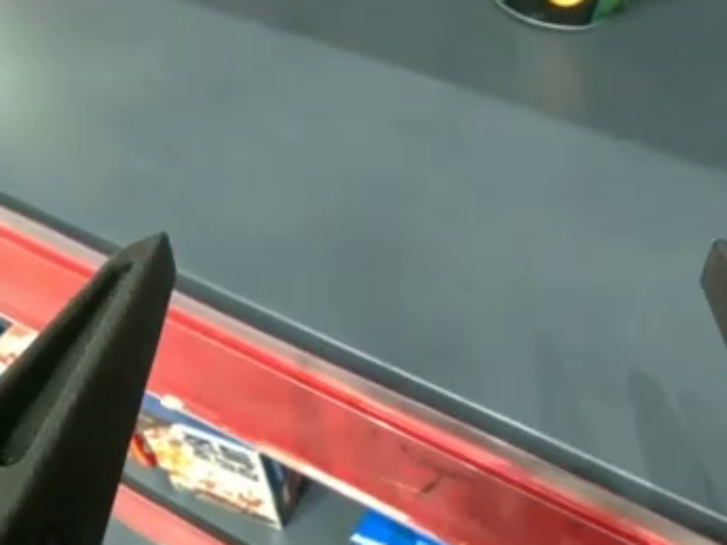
### Can you estimate how far point <1, 267> is from point <267, 85>, in mm?
137

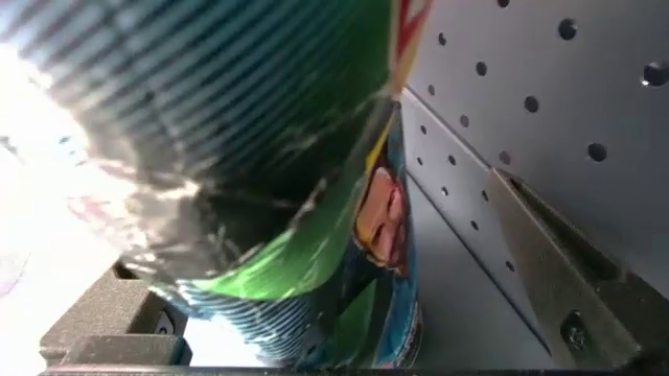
### Can you estimate how far point <660, 117> is from point <605, 80>, in mm?
15

